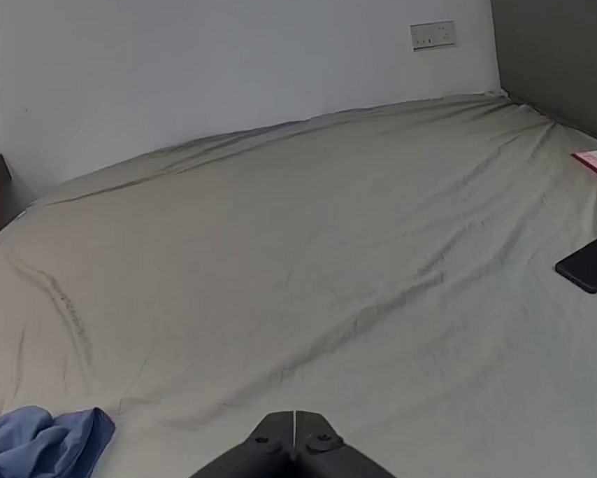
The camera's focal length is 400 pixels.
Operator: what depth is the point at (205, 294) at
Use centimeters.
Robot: About 60.7 cm
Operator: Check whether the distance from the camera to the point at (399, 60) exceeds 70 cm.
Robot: Yes
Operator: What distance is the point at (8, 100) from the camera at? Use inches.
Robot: About 57.0 in
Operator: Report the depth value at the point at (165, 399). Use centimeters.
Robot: About 42.8 cm
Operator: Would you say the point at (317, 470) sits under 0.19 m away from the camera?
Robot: Yes
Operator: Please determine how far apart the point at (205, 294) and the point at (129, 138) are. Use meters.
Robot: About 1.213 m
